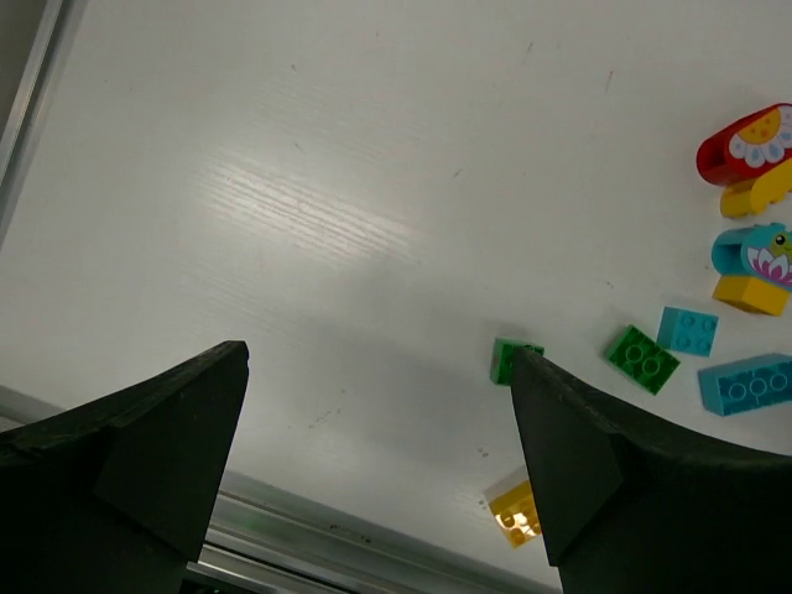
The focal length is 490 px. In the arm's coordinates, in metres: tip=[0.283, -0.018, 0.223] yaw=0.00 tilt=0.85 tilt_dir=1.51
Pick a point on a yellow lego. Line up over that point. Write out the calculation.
Yellow lego: pixel (515, 514)
Where the gripper would land: (371, 312)
Gap right in the image ≈ 0.108 m
Gap up in the image ≈ -0.151 m
Image right, in the arm's axes = (cos(yaw), sin(yaw)) = (cos(0.00), sin(0.00)) = (1.000, 0.000)
Image up, in the arm's axes = (-sin(yaw), cos(yaw)) = (0.000, 1.000)
Move = gap right * image right + gap up * image up = 0.108 * (1.000, 0.000) + (-0.151) * (0.000, 1.000) = (0.108, -0.151) m
Target = tip + move = (0.283, -0.018) + (0.108, -0.151) = (0.391, -0.169) m
Length of the move = sqrt(0.108^2 + (-0.151)^2) = 0.186 m
Lined up already (within 0.02 m)? 0.186 >= 0.02, so no
